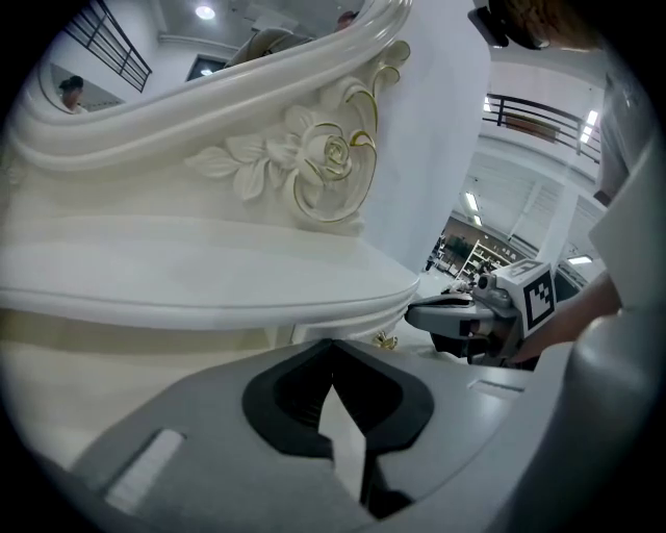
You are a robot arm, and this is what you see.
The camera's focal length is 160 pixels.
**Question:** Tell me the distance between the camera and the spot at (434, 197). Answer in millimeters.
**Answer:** around 405 mm

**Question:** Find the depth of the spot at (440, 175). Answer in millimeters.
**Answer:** around 367 mm

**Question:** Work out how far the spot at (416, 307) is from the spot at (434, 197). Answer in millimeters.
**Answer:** around 402 mm

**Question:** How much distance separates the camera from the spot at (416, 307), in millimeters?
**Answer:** around 174 mm

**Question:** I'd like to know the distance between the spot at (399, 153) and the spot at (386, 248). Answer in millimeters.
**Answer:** around 219 mm

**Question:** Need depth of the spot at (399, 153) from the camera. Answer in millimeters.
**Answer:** around 245 mm

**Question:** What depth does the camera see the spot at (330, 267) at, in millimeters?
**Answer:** around 136 mm

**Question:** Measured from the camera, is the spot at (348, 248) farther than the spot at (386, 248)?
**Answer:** nope

